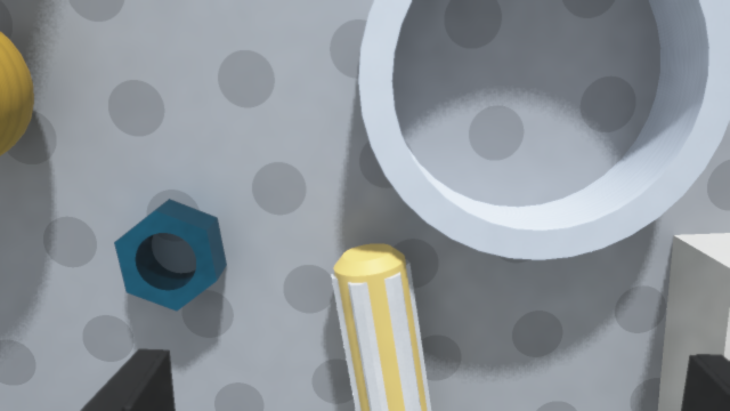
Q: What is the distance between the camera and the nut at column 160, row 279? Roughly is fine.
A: about 175 mm
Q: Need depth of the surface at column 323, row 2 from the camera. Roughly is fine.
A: about 164 mm
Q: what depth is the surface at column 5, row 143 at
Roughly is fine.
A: about 150 mm
